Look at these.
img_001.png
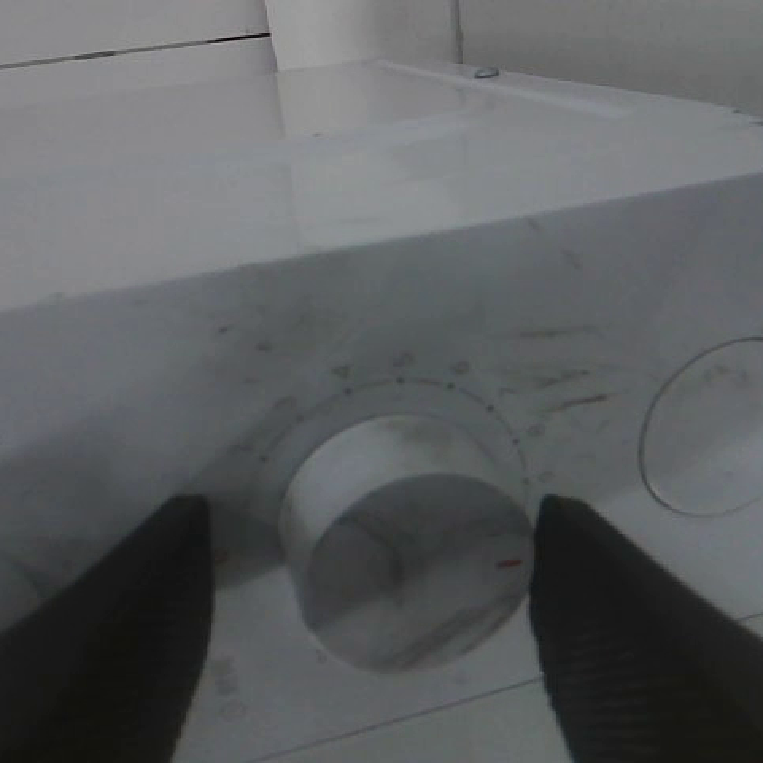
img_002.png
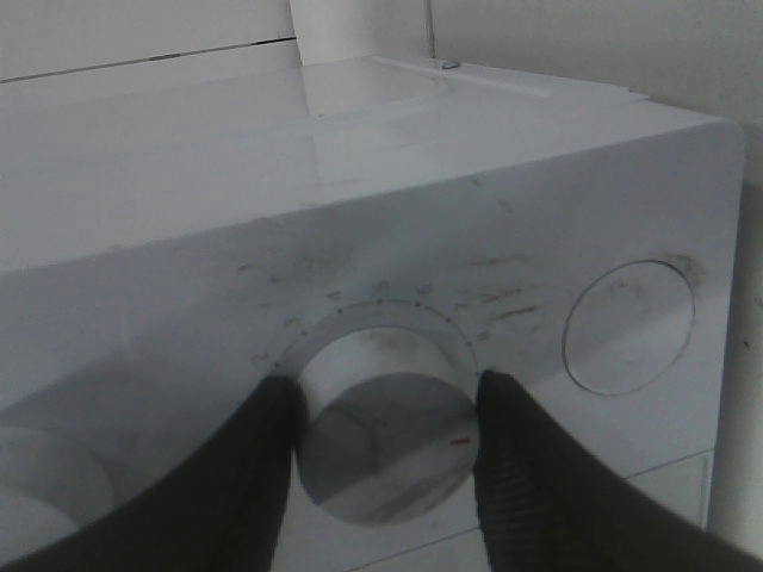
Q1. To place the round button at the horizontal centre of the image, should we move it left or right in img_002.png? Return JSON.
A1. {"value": "left"}

